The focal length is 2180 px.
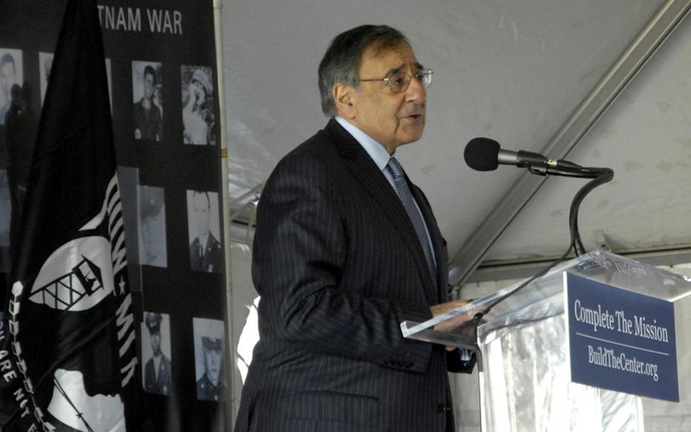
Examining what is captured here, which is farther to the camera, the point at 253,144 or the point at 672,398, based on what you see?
the point at 253,144

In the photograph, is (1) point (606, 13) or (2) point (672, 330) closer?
(2) point (672, 330)

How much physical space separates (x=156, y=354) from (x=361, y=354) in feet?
5.16

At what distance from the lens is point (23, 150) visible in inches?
218

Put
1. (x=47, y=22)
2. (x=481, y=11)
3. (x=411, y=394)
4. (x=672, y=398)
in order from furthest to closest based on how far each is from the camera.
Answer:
(x=481, y=11)
(x=47, y=22)
(x=411, y=394)
(x=672, y=398)

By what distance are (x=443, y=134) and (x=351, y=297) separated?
404 cm

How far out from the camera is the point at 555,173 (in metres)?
4.20

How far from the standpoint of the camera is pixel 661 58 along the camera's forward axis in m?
8.01

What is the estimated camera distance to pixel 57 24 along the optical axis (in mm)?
5719

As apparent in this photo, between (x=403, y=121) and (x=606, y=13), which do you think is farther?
(x=606, y=13)

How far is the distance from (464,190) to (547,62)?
2.81ft

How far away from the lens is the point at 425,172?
8664 millimetres

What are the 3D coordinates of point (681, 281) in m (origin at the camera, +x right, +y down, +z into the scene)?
(0.63, 0.12, 4.09)

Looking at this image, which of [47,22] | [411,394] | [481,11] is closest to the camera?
[411,394]

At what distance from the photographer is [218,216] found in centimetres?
611

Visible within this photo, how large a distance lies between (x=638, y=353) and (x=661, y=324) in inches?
7.2

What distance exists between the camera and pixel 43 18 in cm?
571

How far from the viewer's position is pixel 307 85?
316 inches

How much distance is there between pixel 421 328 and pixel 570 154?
472 cm

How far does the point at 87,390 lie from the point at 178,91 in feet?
3.90

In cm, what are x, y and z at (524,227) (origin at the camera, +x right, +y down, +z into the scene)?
(74, 5, 900)

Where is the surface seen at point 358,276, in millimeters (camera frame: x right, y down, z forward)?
(28, 129, 4645)

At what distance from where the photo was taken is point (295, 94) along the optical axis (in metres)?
8.05
